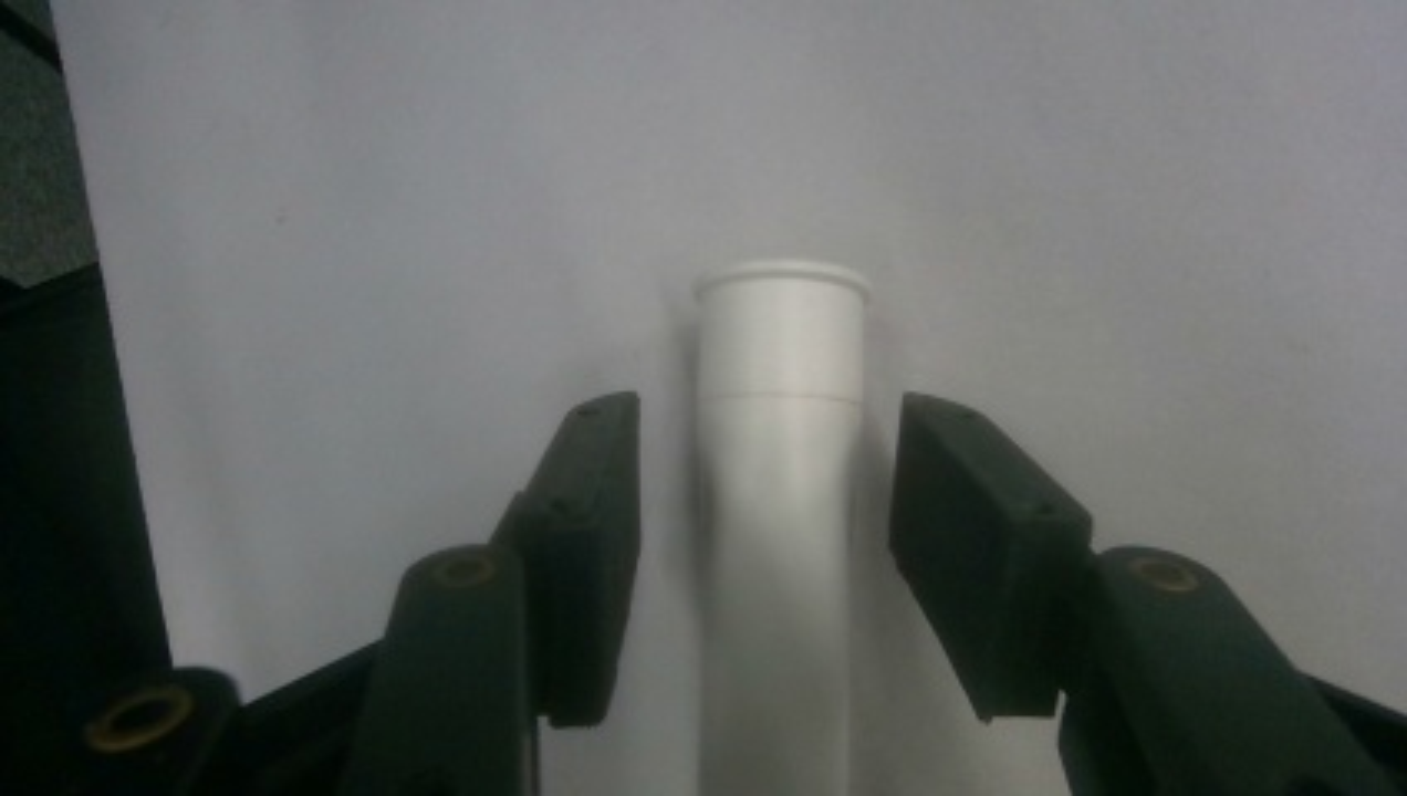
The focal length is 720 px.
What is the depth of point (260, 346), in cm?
12.9
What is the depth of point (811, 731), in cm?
9.2
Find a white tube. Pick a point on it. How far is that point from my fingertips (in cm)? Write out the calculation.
Where the fingertips would meet: at (759, 440), depth ≈ 11.2 cm
White tube: at (784, 306), depth ≈ 9.9 cm
Ahead = object depth − fingertip depth = 9.9 − 11.2 = -1.3 cm
Right of the fingertips ≈ 0.2 cm
Down from the fingertips ≈ -1.9 cm
Straight-line distance = √(ahead² + right² + down²) = √((-1.3)² + 0.2² + (-1.9)²) = 2.3 cm
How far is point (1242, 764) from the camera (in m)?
0.047
